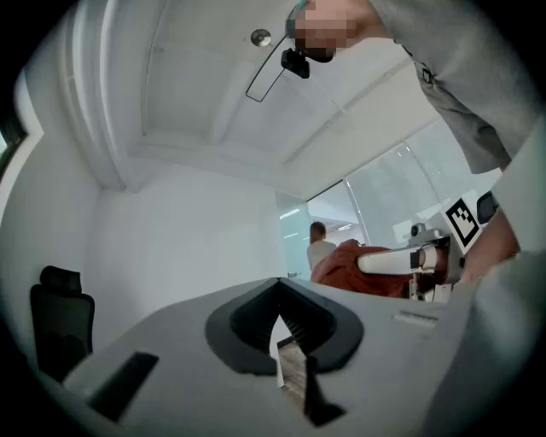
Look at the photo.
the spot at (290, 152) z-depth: 195.5 cm
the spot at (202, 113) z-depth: 136.0 cm
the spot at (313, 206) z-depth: 269.9 cm
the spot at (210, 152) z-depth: 174.8 cm
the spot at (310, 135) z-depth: 168.4 cm
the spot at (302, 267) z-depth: 197.3 cm
